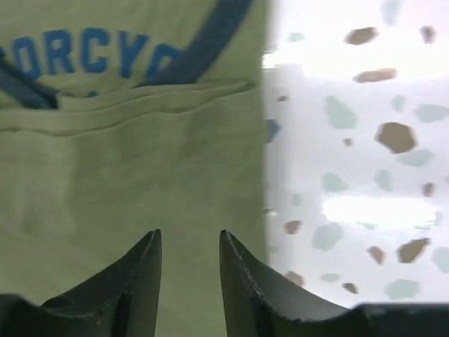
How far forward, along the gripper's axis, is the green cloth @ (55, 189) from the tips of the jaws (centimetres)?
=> 6.4 centimetres.
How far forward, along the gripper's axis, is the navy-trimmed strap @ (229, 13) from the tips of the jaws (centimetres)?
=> 11.7 centimetres.
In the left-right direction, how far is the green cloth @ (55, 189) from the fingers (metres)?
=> Left: 0.088 metres.
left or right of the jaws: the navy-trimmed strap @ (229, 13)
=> Right.
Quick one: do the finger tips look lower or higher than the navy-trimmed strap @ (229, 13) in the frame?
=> Lower.
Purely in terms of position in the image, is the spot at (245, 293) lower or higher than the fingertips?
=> Lower.
